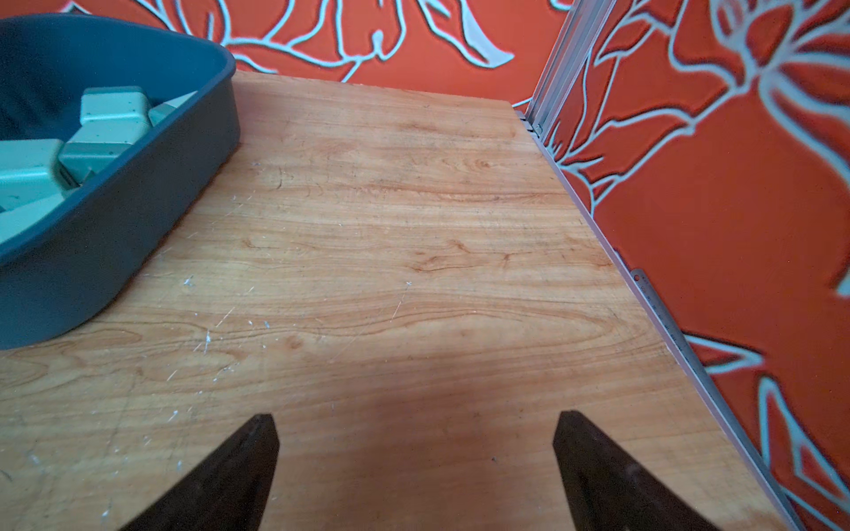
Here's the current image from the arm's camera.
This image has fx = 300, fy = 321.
How far left or right of the fingertips is the navy bin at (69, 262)? Roughly is fine. Don't use digits.
sixteen centimetres left

Would moving the gripper 3 centimetres in its pointing direction leave it still before the navy bin? True or false?
true

